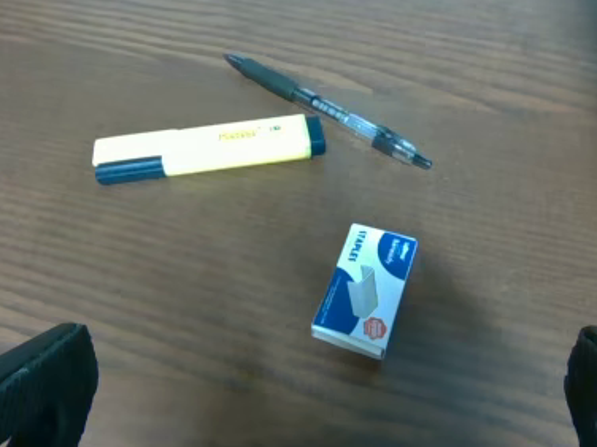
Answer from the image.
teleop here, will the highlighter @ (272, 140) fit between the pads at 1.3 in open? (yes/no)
Yes.
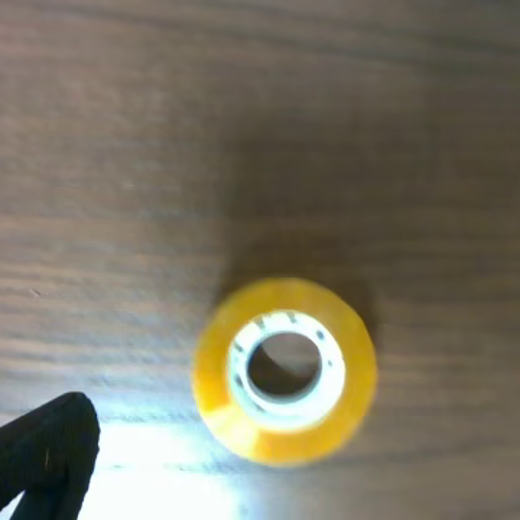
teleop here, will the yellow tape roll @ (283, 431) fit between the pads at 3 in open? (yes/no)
Yes.
